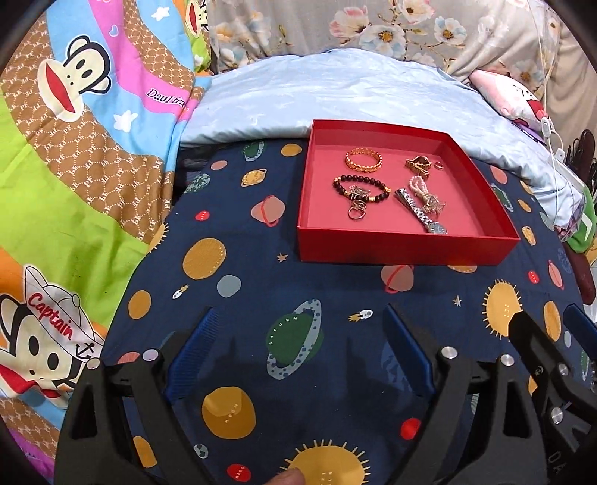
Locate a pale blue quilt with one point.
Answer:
(335, 97)

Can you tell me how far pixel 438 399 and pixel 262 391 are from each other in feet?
0.47

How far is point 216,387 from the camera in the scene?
0.15m

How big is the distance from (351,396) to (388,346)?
5.1 cm

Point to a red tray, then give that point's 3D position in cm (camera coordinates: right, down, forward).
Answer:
(406, 249), at (9.7, 0.6, 19.1)

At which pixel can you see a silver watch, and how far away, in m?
(421, 216), 0.244 m

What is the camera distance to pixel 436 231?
224 millimetres

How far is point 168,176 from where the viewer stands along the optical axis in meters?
0.34

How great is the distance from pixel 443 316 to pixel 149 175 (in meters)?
0.45

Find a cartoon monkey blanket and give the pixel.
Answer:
(75,111)

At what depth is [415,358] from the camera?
72 mm

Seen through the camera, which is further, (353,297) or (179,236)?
(179,236)

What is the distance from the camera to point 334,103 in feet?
1.35

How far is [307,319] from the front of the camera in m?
0.19

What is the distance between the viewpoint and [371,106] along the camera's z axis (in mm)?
403

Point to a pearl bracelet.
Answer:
[423,192]

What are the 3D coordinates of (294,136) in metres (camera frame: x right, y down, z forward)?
(-0.006, -0.182, 0.363)

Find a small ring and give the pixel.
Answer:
(440,166)

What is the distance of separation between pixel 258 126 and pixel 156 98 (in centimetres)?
30.4

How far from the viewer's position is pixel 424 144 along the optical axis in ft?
1.07

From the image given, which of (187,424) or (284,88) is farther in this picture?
(284,88)

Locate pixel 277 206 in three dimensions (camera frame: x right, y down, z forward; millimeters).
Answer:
(-26, -44, 277)

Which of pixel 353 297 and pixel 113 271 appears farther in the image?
pixel 113 271
